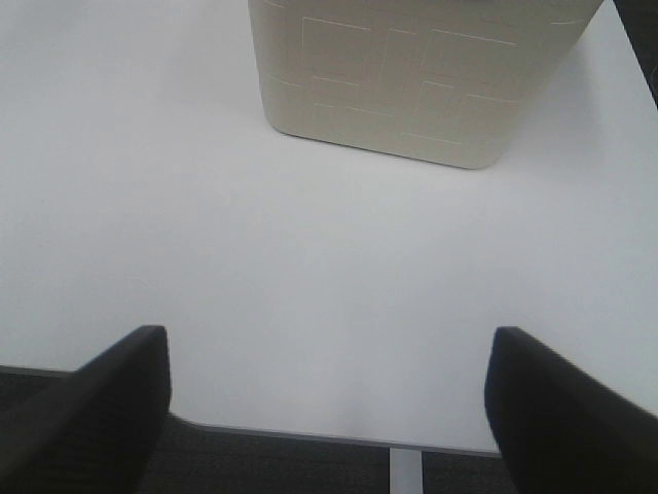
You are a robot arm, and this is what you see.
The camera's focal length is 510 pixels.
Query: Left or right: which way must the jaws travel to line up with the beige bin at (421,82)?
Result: Right
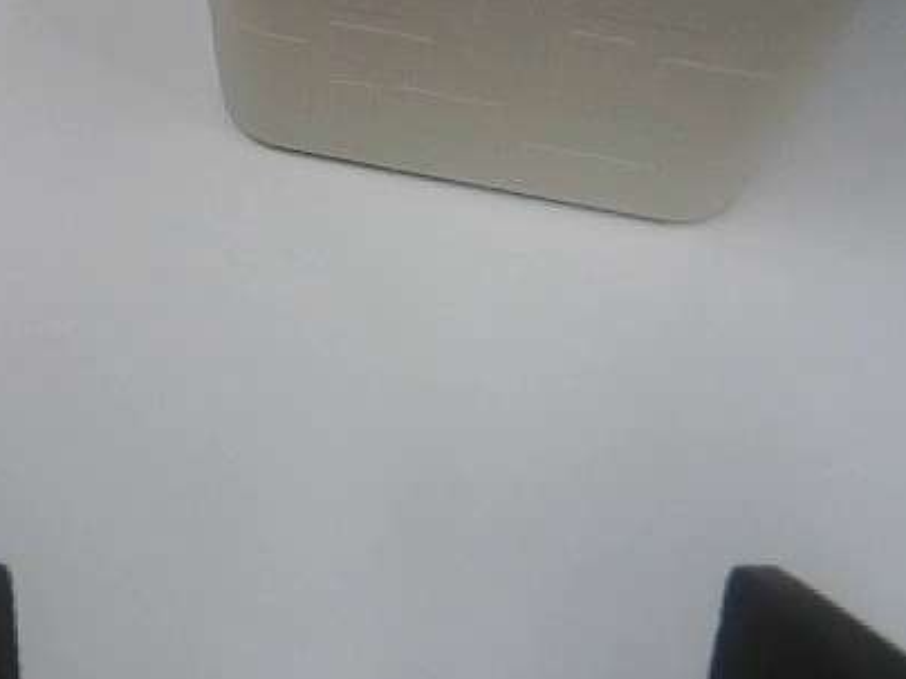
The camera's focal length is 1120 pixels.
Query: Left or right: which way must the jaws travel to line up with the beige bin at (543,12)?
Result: Right
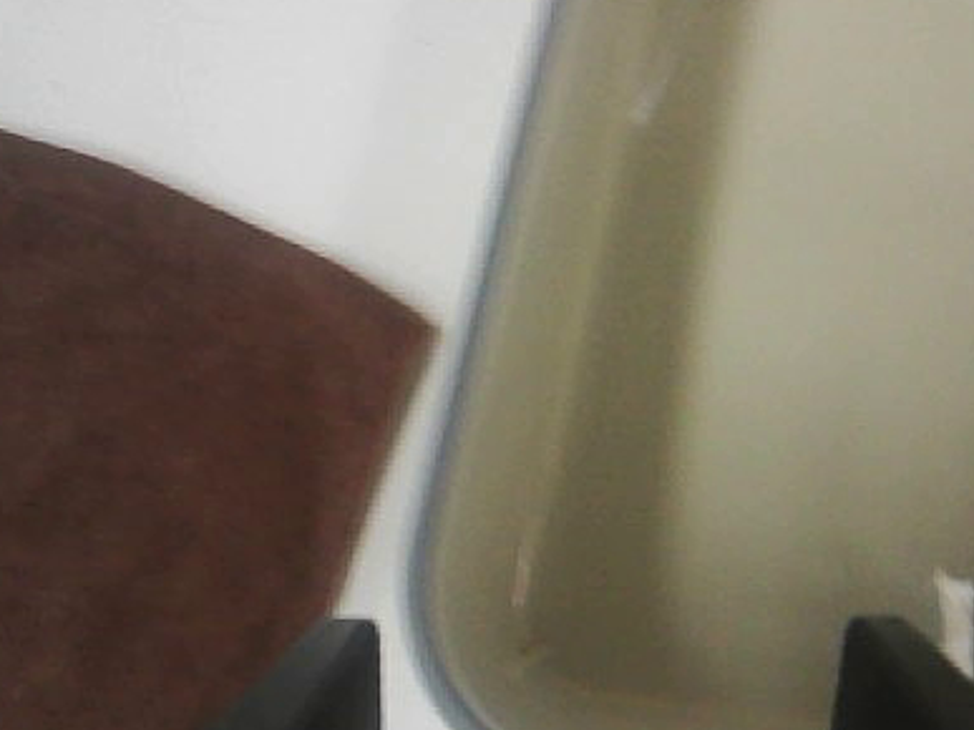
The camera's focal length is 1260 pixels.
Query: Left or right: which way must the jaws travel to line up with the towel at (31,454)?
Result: Left
